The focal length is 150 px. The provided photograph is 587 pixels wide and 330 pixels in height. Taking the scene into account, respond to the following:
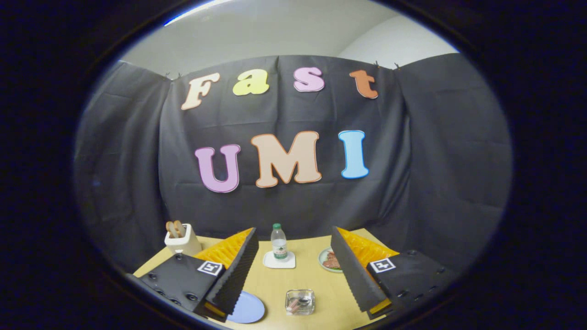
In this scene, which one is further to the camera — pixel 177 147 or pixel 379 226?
pixel 379 226

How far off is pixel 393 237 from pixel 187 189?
4.718 ft

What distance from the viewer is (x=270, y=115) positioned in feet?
2.428

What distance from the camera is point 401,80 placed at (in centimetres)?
73.2

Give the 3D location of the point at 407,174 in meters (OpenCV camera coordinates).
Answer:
(0.745, 0.025, 0.812)

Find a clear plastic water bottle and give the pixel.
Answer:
(279, 241)

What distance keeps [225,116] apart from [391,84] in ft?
3.891

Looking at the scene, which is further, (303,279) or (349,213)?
(349,213)

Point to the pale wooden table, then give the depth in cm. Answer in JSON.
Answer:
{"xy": [316, 280], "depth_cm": 41.0}

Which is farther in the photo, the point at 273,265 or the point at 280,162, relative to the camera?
the point at 280,162

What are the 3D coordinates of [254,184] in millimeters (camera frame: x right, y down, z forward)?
(-226, 85, 780)

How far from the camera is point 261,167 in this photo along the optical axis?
0.768m

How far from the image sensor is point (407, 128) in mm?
787

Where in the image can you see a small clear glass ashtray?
(299, 302)

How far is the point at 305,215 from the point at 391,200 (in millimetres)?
571

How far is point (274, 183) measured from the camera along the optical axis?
0.783m

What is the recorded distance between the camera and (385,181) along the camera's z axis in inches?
31.61

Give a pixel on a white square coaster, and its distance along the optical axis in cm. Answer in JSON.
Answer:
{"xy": [275, 263], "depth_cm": 52.4}

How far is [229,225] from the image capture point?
31.39 inches

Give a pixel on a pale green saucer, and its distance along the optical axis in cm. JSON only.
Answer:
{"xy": [322, 259], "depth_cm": 52.1}

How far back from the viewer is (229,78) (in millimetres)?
693

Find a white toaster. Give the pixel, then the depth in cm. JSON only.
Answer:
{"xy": [182, 240], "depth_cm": 40.3}

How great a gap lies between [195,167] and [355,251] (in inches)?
36.32
